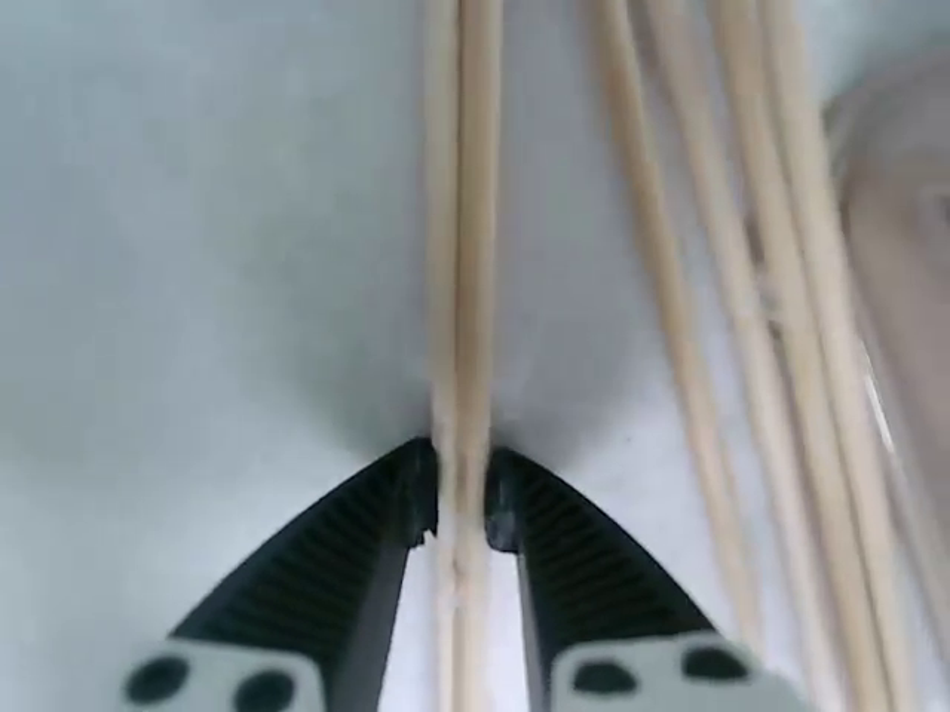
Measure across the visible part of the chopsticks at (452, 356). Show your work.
Real size ≈ 1.2 cm
Edges: (431, 356), (492, 356)
Apparent size = 492 - 431 = 61 px
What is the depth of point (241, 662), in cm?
7.7
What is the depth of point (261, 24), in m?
0.108
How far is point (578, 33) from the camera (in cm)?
11.1
